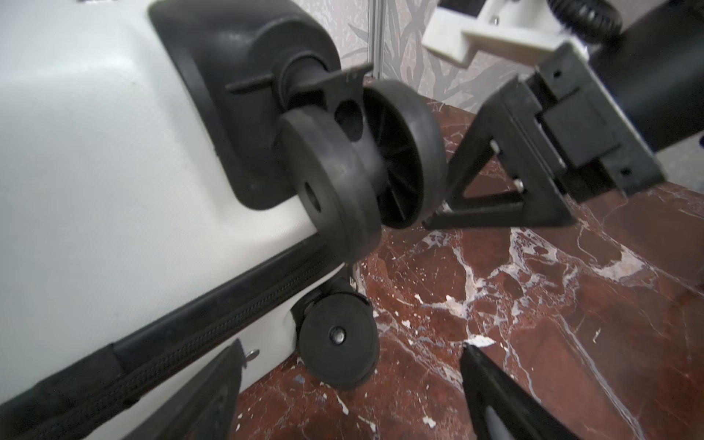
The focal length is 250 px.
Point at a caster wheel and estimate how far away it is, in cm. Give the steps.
Position in the image: (338, 336)
Opposite edges: (298, 341), (378, 341)
Span in the image = 378 - 298 = 80 px
Actual span ≈ 5.8 cm
Depth = focal length * actual span / span in the image = 250 * 5.8 / 80 = 18.1 cm
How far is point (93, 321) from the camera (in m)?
0.09
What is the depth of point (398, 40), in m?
0.66
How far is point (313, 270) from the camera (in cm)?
15.3
